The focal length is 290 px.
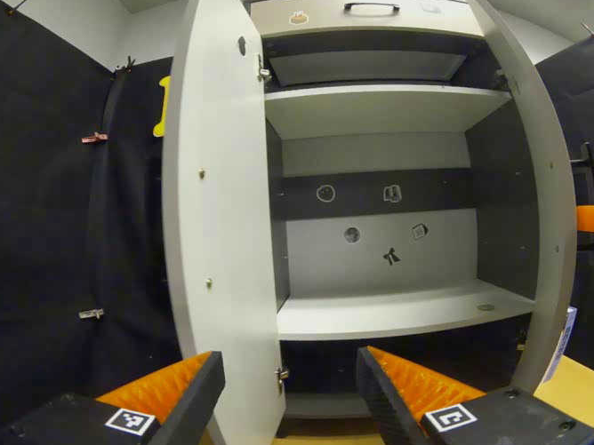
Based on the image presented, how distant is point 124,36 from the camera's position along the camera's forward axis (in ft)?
3.917

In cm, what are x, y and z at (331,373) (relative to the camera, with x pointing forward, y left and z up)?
(56.6, -8.1, -39.4)

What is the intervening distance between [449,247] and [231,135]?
23.19 inches

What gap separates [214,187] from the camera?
0.789 ft

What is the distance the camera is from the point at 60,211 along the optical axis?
2.152ft

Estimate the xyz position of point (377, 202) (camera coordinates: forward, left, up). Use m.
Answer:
(0.660, -0.193, 0.053)

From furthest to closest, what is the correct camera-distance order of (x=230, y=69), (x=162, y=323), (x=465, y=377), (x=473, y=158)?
(x=162, y=323) > (x=473, y=158) > (x=465, y=377) > (x=230, y=69)

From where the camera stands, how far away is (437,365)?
1.760 feet

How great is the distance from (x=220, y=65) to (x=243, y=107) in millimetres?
83

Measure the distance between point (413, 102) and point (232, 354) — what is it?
55.2 centimetres

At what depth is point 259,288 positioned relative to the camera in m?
0.355

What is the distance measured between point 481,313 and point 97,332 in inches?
42.07

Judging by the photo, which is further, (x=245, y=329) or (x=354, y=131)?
(x=354, y=131)

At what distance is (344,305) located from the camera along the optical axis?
56.3cm

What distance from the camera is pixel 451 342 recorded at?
0.593 meters

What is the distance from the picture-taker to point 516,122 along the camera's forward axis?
0.405 m

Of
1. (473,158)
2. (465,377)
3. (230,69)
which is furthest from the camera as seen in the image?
(473,158)

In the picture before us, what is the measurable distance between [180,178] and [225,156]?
95 mm

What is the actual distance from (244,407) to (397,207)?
0.570 m

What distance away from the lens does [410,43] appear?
1.538ft

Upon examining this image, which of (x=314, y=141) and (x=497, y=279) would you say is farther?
(x=314, y=141)

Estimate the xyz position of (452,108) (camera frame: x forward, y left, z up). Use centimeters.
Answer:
(48.4, -32.5, 26.6)
